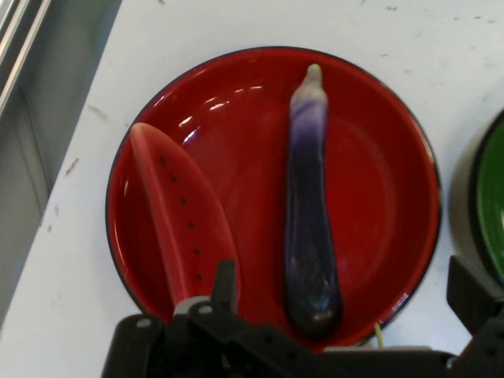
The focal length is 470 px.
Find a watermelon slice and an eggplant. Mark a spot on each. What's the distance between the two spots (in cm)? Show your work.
Watermelon slice: pixel (179, 228), depth ≈ 30.6 cm
Eggplant: pixel (309, 228), depth ≈ 32.8 cm
Gap in the image plane ≈ 8.7 cm
Depth gap = 32.8 - 30.6 = 2.2 cm
Total distance = √(gap in the image plane² + depth gap²) = √(8.7² + 2.2²) = 9.0 cm
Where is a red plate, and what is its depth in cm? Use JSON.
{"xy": [377, 180], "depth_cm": 36.7}
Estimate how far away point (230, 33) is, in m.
0.44
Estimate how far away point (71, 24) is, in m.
0.68
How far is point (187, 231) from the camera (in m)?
0.31
